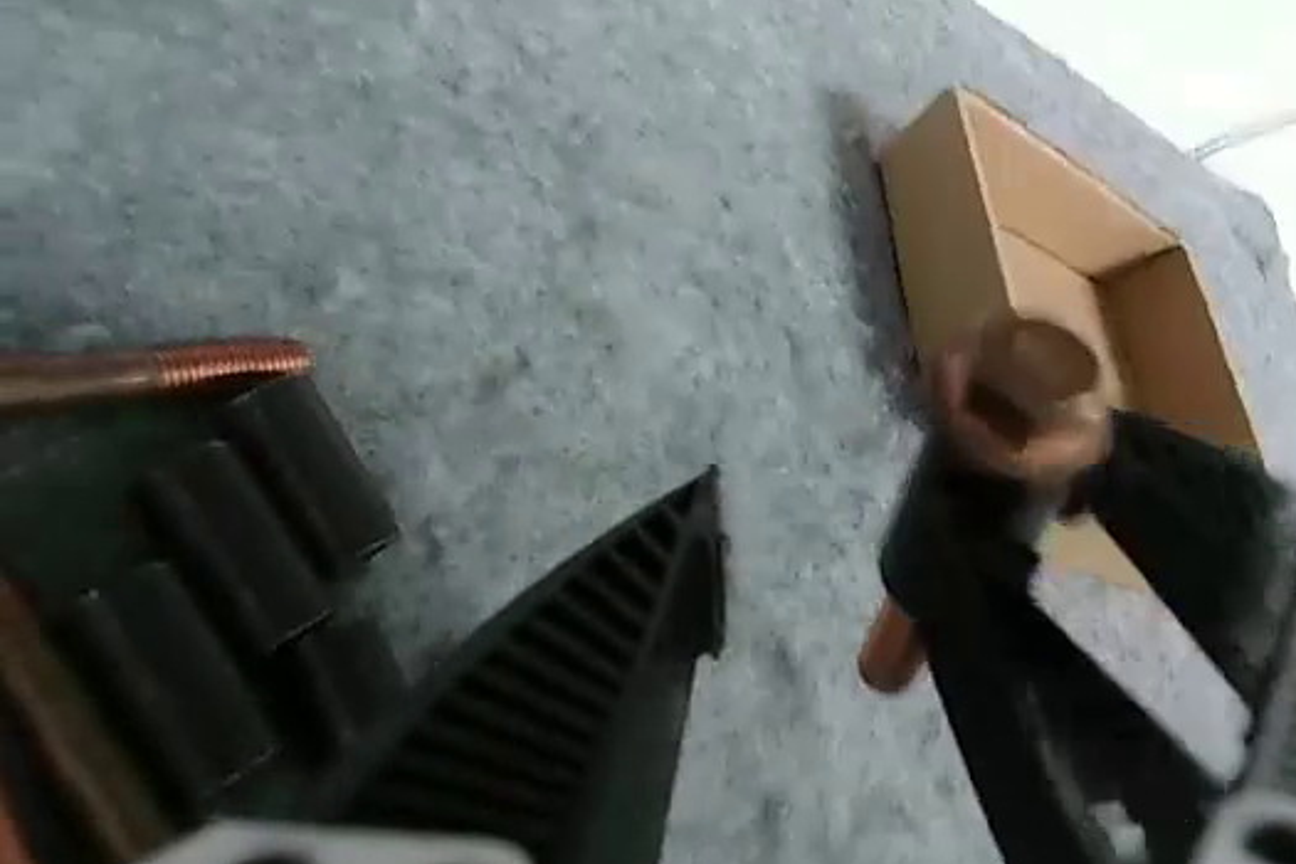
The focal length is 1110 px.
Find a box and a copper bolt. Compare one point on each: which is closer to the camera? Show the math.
Box: pixel (1104, 265), depth ≈ 48.5 cm
Copper bolt: pixel (35, 381), depth ≈ 17.0 cm
Compare the depths: 17.0 < 48.5
Answer: copper bolt
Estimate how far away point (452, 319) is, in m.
0.239
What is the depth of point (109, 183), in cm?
20.2
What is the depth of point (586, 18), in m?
0.329
